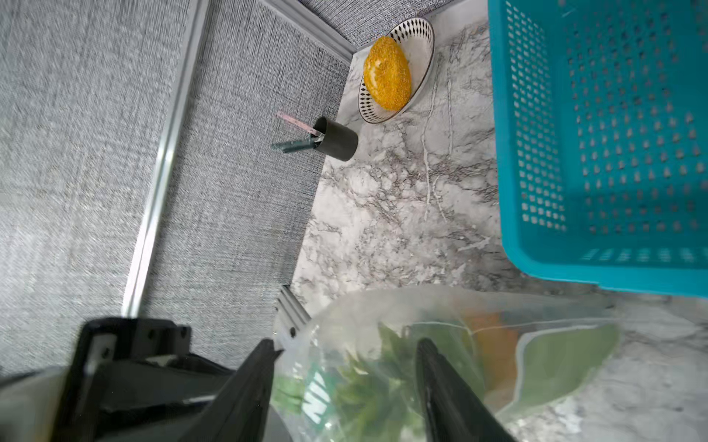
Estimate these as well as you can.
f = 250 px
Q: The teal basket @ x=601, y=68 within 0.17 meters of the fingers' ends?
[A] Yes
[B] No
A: B
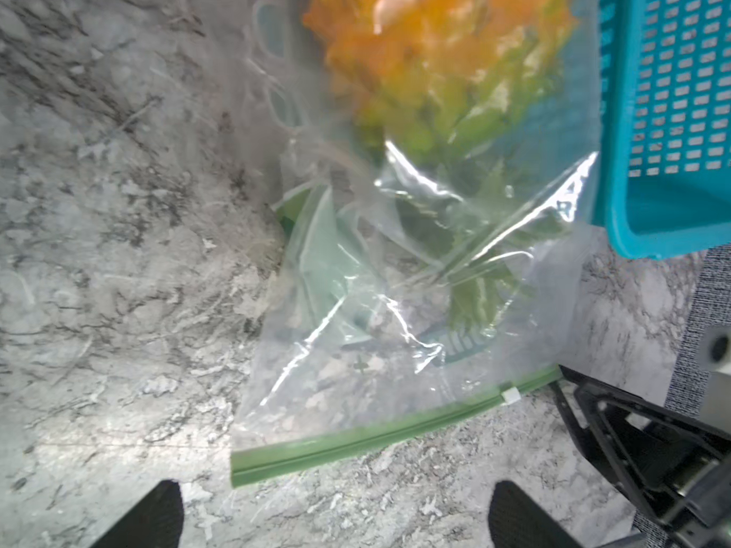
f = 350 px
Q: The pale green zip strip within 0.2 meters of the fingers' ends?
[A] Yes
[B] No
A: A
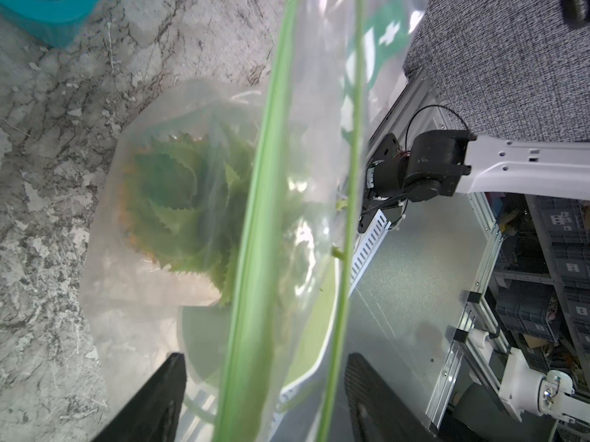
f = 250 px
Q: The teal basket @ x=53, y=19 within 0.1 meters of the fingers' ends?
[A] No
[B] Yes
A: A
